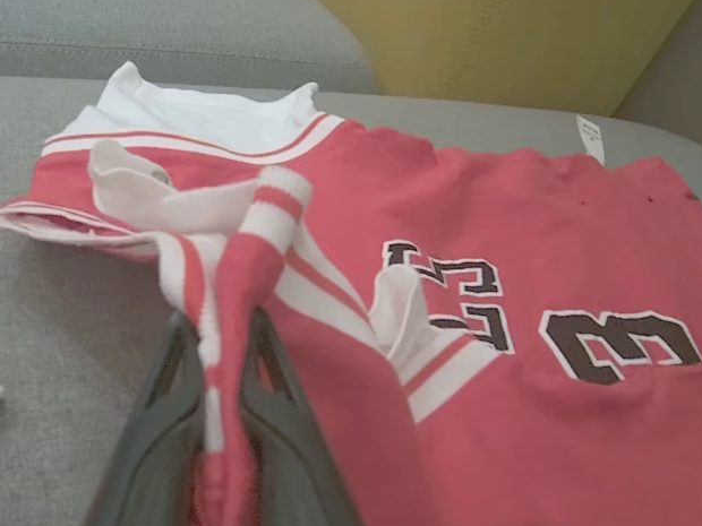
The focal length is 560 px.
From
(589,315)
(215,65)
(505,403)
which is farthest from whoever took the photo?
(215,65)

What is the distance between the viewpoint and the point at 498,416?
18.7 cm

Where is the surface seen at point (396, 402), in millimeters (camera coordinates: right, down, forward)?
(10, 31, 128)

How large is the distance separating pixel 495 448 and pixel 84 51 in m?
0.458

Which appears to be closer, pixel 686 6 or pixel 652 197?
pixel 652 197

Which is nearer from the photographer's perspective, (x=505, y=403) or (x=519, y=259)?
(x=505, y=403)

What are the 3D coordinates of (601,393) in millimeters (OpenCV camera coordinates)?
(86, 46, 217)

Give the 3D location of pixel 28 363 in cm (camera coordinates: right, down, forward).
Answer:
(-9.9, 3.2, 15.4)

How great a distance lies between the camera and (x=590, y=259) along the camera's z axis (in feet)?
1.007

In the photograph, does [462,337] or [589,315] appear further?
[589,315]

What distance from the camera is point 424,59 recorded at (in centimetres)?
66.6

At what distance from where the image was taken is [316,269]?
12.4 centimetres

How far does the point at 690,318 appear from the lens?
296 mm

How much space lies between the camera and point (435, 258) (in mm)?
266

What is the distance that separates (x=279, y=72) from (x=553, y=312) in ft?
1.318

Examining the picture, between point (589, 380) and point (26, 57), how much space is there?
0.465 meters

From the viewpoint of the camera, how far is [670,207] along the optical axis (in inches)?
16.01

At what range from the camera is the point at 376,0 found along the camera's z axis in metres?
0.711

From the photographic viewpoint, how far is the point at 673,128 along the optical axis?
30.90 inches

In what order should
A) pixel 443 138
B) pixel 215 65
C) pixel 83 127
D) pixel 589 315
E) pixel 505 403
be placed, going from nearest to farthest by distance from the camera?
pixel 505 403 → pixel 83 127 → pixel 589 315 → pixel 443 138 → pixel 215 65

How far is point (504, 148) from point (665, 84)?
1.581ft

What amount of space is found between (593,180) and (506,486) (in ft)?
0.867

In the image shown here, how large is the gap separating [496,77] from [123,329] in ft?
1.897
